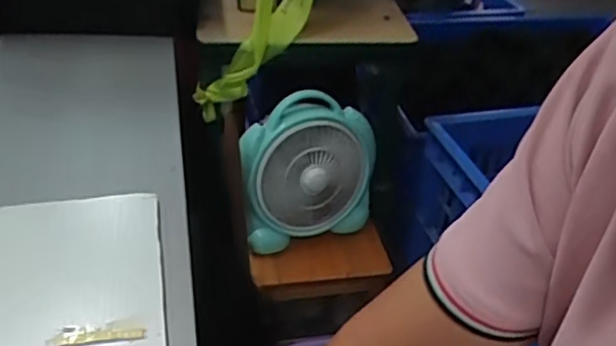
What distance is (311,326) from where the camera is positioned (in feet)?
4.407

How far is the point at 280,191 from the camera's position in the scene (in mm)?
1001

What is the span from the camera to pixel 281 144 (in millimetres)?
943

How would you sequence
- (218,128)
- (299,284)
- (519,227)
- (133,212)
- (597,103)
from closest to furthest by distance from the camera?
(597,103) < (519,227) < (133,212) < (299,284) < (218,128)

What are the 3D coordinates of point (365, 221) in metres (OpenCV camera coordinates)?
(0.098, 0.083, 1.067)

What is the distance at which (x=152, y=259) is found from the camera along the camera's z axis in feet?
2.230

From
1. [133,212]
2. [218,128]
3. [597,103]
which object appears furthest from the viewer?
[218,128]

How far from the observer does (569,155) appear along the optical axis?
0.939ft

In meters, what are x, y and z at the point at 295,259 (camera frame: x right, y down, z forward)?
(-0.019, 0.136, 0.979)

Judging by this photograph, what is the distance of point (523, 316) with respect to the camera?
326 millimetres

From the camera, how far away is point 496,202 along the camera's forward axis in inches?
13.11

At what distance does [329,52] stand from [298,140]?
0.156 metres

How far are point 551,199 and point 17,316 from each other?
577 millimetres

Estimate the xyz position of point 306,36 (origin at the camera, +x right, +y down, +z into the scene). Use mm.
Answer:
(-2, -208, 951)

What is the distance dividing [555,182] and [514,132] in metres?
0.857

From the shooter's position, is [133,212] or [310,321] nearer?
[133,212]

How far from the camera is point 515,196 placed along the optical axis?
320 mm

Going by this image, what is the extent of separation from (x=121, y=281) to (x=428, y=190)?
0.607 m

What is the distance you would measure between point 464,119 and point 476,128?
0.046 m

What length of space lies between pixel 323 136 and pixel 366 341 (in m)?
0.569

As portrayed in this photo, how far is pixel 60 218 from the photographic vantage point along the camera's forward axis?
592 millimetres

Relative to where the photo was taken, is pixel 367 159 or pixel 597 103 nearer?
pixel 597 103

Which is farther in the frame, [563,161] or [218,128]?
[218,128]
